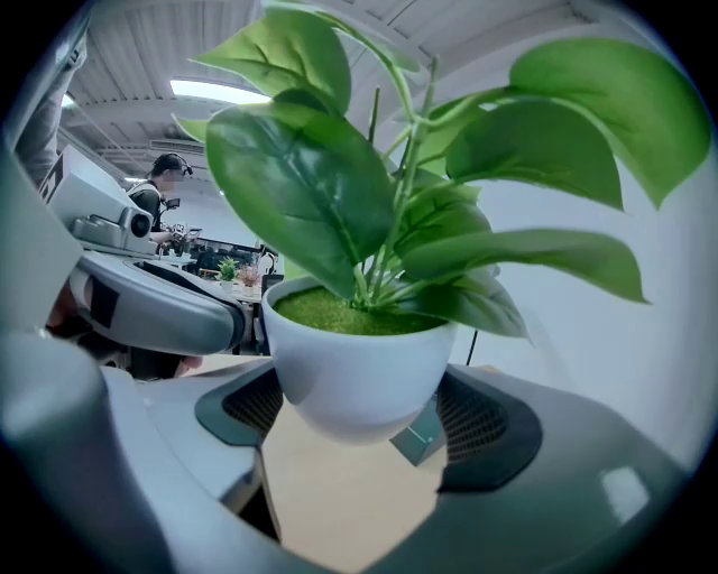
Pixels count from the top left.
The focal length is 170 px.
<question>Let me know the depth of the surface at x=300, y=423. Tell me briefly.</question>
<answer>The surface at x=300, y=423 appears at a camera distance of 11.2 inches.</answer>
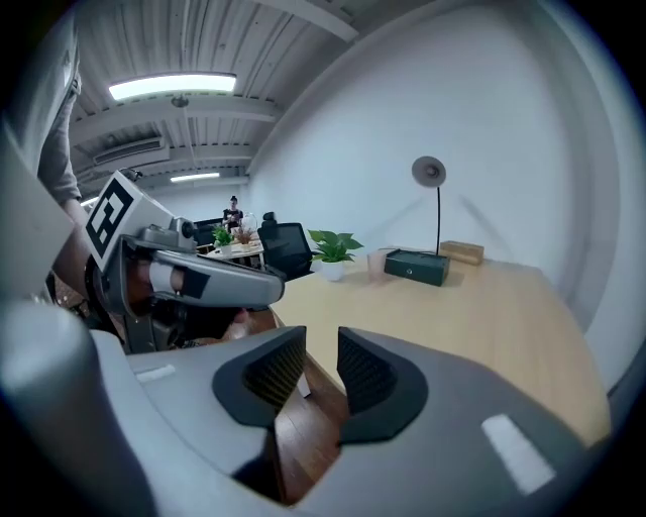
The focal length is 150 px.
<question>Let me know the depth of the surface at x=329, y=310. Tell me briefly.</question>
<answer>The surface at x=329, y=310 appears at a camera distance of 16.3 inches.</answer>
